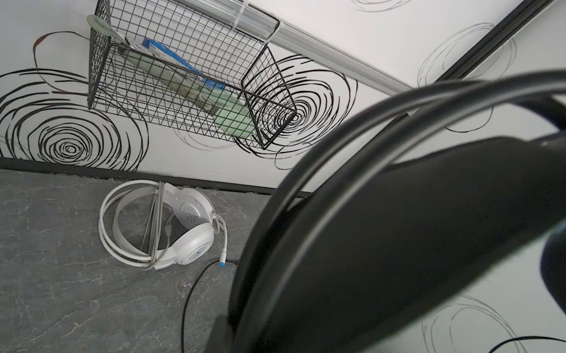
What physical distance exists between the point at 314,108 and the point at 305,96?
50 mm

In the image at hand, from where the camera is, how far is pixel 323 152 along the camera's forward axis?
0.308ft

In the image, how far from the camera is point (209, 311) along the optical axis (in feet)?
1.962

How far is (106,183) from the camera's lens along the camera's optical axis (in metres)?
0.601

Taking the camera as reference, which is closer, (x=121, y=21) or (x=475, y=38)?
(x=121, y=21)

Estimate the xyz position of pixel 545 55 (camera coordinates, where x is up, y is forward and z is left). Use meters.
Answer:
(0.241, 0.704, -0.541)

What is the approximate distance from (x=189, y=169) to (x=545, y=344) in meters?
0.801

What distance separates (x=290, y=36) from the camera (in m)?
0.522

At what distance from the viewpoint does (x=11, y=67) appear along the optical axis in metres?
0.419

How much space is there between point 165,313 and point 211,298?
10.1 cm

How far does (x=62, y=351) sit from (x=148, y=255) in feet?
0.568

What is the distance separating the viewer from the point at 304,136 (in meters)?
0.831

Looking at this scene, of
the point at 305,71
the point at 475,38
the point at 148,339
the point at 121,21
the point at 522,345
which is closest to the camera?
the point at 121,21

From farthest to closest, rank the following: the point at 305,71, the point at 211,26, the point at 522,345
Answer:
1. the point at 522,345
2. the point at 305,71
3. the point at 211,26

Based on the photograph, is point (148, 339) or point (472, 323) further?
point (472, 323)

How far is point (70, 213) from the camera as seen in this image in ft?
1.722

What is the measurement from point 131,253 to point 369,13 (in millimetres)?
613

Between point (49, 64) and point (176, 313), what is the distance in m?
0.461

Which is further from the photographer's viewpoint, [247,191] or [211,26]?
[247,191]

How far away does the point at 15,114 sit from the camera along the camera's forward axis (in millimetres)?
476

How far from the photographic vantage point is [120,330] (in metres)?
0.483

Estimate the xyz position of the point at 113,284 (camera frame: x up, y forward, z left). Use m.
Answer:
(-0.177, 0.510, 0.299)

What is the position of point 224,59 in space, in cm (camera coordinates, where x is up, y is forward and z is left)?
(19.1, 50.7, 10.4)
